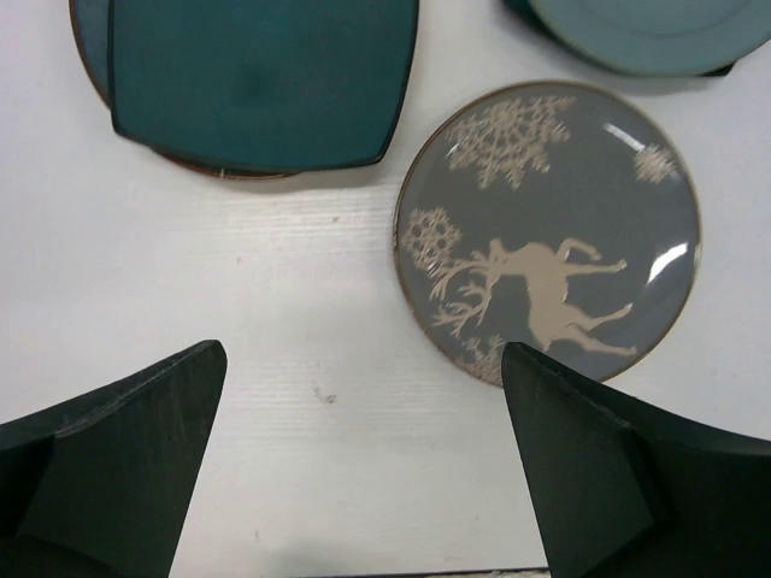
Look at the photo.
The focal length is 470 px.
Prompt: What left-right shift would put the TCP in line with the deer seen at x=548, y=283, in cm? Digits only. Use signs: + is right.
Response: +12.4

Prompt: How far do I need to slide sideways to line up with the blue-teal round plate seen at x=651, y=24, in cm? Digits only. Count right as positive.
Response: +18.5

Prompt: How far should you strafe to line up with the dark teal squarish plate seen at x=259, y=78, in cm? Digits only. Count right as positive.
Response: -6.9

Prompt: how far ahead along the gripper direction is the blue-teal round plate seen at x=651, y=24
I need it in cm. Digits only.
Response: 25.6

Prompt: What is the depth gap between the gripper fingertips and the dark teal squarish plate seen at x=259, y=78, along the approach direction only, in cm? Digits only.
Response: 20.0

